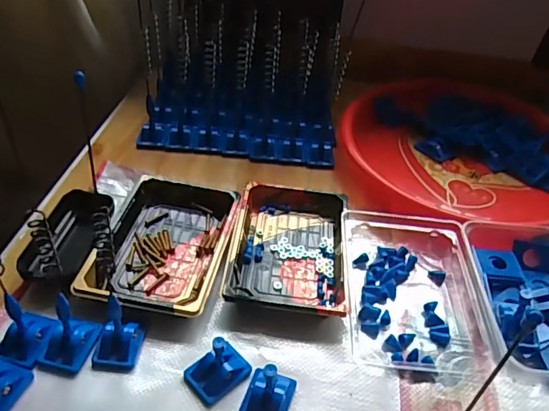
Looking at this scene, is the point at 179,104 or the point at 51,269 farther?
the point at 179,104

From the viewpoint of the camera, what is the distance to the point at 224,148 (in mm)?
620

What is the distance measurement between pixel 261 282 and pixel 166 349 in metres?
0.104

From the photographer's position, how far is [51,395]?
0.367 meters

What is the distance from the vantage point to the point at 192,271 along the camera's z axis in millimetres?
467

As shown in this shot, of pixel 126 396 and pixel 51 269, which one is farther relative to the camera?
pixel 51 269

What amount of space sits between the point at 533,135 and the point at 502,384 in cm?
36.9

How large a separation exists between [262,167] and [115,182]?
17.1 centimetres

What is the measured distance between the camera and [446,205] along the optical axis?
56.8cm

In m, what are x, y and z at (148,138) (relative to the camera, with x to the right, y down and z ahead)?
(-0.156, -0.084, 0.618)

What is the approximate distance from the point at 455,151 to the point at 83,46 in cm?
52.3

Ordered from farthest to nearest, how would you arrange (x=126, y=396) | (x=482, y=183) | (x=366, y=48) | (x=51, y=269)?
1. (x=366, y=48)
2. (x=482, y=183)
3. (x=51, y=269)
4. (x=126, y=396)

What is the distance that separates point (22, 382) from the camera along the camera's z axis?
36.7 centimetres

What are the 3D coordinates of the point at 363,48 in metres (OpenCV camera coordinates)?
(0.135, -0.239, 0.757)

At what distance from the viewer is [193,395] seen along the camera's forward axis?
1.226ft

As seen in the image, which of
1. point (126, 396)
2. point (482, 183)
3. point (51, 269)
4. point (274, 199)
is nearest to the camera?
point (126, 396)

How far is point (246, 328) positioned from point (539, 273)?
0.297m

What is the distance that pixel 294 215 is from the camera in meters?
0.540

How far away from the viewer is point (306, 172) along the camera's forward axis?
60.8 cm

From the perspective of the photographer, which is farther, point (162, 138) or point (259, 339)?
point (162, 138)

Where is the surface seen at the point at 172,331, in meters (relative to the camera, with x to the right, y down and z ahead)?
(-0.085, 0.106, 0.418)

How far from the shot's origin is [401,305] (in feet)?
1.504

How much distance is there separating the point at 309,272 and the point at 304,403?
0.429 ft
